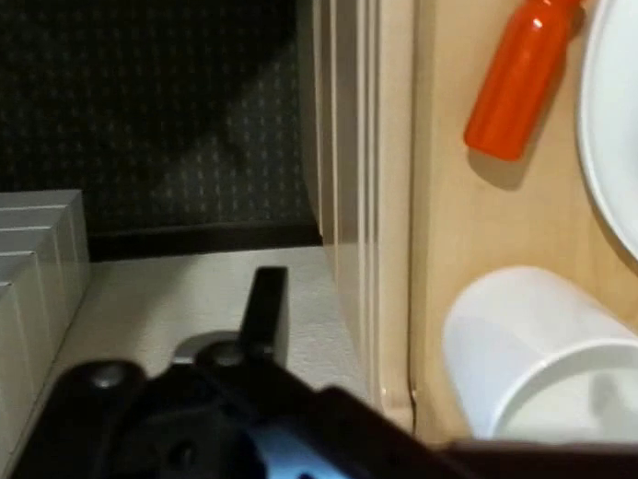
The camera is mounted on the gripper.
The camera's distance to the spot at [583, 205] comes out to 34.5 centimeters.
Of the spot at [243, 376] and the spot at [385, 262], the one nearer the lens is the spot at [243, 376].
The spot at [66, 232] is at a depth of 81.9 centimeters.
The estimated depth of the spot at [513, 183] from the camera is 33.6 centimeters.
